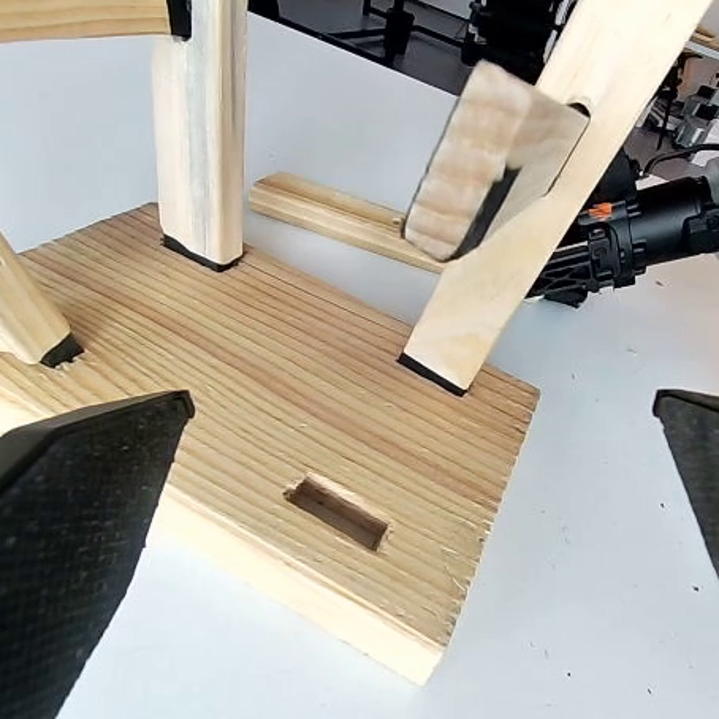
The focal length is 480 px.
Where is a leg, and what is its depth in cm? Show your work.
Position in the image: (200, 70)
Edge pixels: (156, 112), (243, 114)
Apparent span = sqrt((243 - 156)^2 + (114 - 112)^2) = 87 px
Actual span: about 3.6 cm
Distance = focal length * actual span / apparent span = 480 * 3.6 / 87 = 19.9 cm
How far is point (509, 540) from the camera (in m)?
0.201
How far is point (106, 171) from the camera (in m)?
0.319
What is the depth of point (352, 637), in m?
0.157
